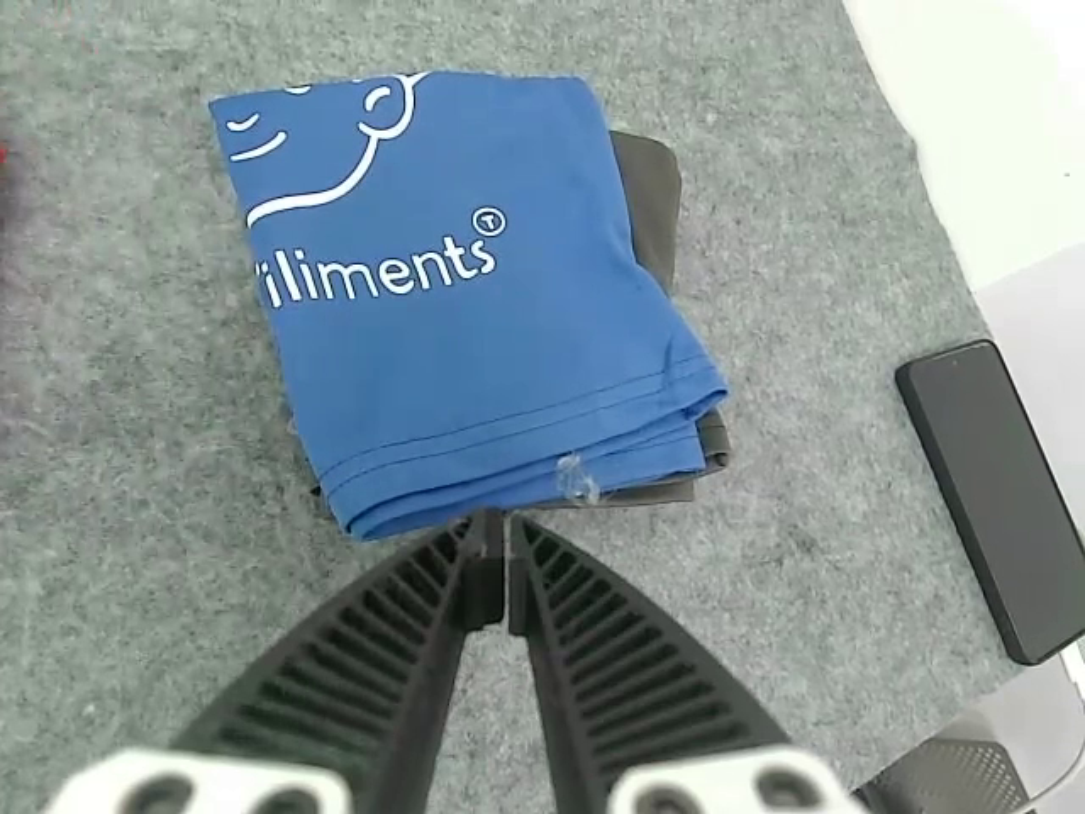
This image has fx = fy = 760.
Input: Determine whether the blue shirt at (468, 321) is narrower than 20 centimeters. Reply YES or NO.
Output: YES
